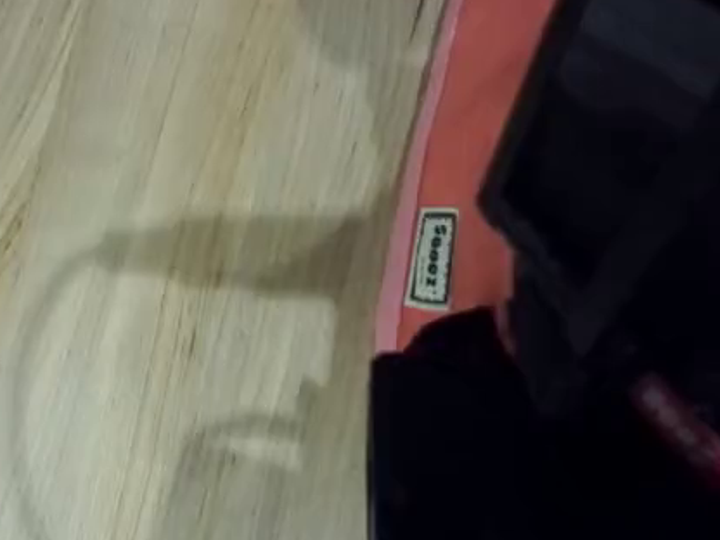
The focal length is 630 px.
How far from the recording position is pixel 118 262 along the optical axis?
10.31 inches

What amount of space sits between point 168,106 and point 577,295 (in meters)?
0.21

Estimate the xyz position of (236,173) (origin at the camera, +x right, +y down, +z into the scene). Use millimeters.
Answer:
(-52, -40, 266)

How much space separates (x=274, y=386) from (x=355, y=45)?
0.488 feet

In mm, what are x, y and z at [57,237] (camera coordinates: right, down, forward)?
(-125, -13, 262)

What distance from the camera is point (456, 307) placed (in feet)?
0.57

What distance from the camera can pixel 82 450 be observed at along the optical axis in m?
0.26

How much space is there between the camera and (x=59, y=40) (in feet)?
0.87

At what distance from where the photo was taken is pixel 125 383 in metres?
0.26

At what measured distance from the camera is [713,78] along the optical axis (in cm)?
8.3

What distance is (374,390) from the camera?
0.12 m

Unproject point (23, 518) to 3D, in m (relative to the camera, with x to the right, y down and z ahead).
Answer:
(-0.137, 0.101, 0.254)

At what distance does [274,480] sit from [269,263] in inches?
3.53

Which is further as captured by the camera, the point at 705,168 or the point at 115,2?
the point at 115,2

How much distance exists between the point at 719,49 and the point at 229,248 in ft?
0.69

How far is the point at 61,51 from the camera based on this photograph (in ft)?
0.87

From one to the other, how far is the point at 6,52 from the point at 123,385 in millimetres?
148

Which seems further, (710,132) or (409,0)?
(409,0)

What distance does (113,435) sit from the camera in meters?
0.26

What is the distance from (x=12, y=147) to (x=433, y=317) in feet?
0.62
